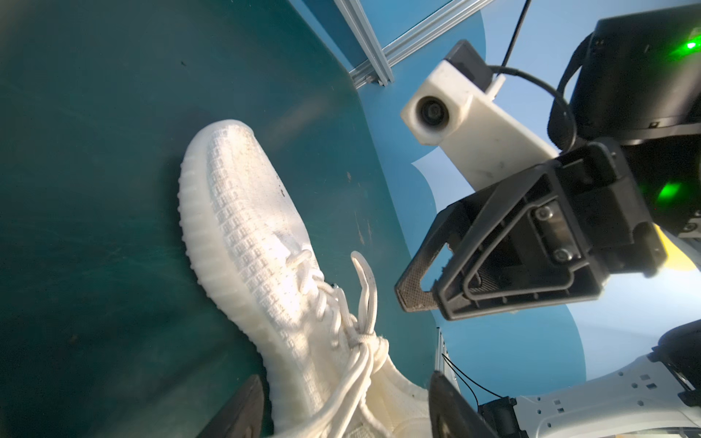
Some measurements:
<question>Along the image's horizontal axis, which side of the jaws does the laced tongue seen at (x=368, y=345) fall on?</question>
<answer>Right.</answer>
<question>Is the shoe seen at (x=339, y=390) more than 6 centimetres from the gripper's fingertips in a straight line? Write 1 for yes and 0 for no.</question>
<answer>0</answer>
